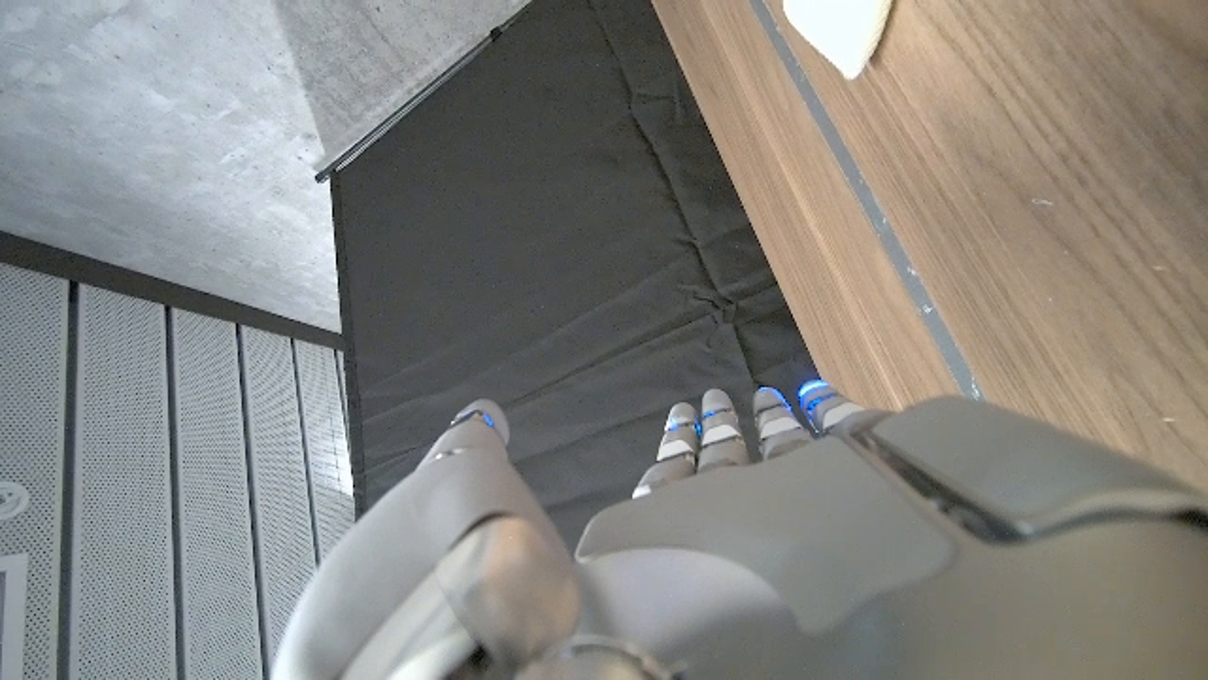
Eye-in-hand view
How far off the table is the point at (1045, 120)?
Approx. 0 mm
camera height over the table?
Approx. 148 mm
